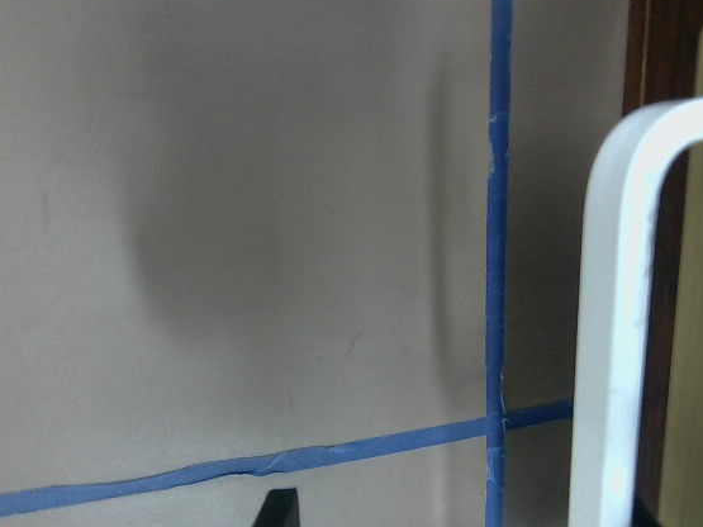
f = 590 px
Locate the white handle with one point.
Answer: [609, 371]
